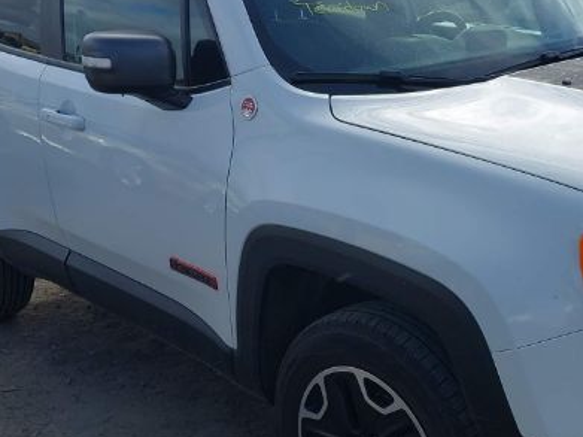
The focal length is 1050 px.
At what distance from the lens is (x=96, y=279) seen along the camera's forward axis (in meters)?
4.04

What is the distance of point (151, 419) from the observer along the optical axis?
13.9 feet

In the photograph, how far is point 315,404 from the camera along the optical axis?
3036 millimetres

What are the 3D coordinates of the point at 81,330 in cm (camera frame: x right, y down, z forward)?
(-101, 54, 523)

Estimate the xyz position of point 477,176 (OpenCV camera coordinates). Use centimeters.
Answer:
(45, -10, 250)

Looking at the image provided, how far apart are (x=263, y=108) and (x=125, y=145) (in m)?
0.73

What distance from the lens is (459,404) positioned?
2.57m

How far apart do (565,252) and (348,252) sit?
636 mm

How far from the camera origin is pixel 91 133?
3.82m

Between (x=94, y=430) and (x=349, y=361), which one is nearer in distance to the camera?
(x=349, y=361)

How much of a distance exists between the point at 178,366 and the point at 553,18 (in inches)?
88.0

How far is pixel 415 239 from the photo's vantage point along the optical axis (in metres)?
2.57

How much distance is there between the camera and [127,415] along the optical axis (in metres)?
4.30

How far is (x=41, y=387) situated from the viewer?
4.64m

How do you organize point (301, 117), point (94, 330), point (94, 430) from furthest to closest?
point (94, 330) > point (94, 430) > point (301, 117)

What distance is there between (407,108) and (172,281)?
1.12m

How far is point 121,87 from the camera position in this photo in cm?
321

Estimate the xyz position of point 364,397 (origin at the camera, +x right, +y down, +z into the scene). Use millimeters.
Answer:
(201, 491, 2871)

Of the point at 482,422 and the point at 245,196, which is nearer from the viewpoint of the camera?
the point at 482,422

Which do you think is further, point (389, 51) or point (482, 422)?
point (389, 51)

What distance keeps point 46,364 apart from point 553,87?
2805 mm

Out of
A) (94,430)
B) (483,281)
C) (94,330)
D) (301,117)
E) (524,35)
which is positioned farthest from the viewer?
(94,330)

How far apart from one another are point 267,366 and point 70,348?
2.00 metres
